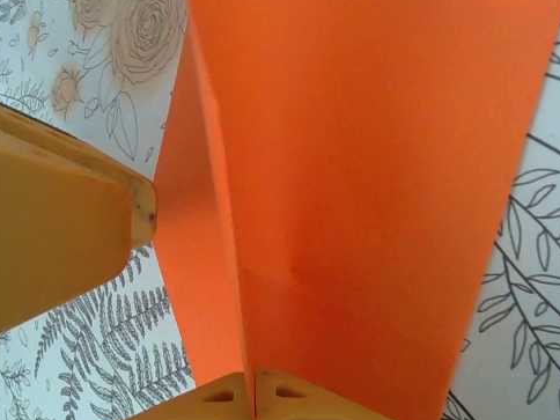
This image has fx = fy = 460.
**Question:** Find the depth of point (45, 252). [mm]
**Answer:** approximately 64mm

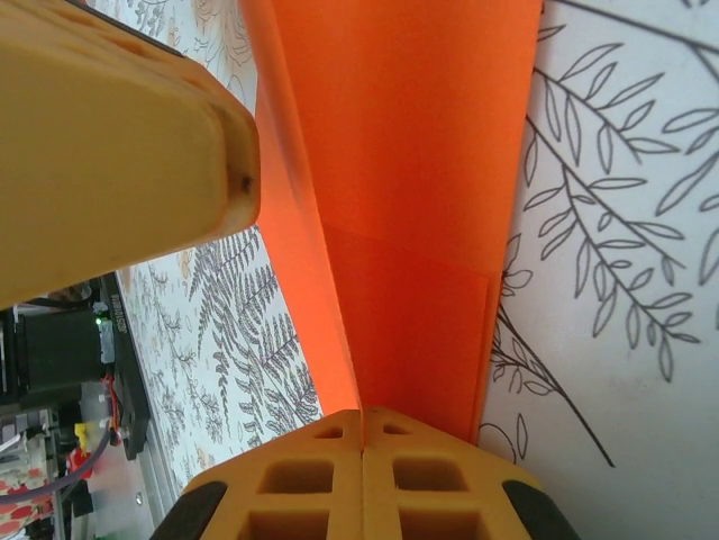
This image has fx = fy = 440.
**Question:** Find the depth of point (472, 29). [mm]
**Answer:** approximately 70mm

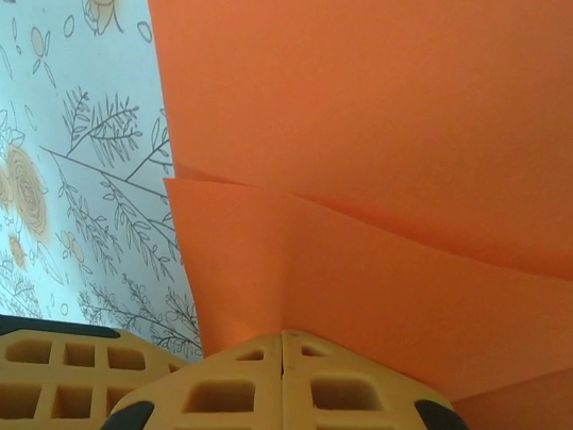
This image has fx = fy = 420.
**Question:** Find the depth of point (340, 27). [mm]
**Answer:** approximately 64mm

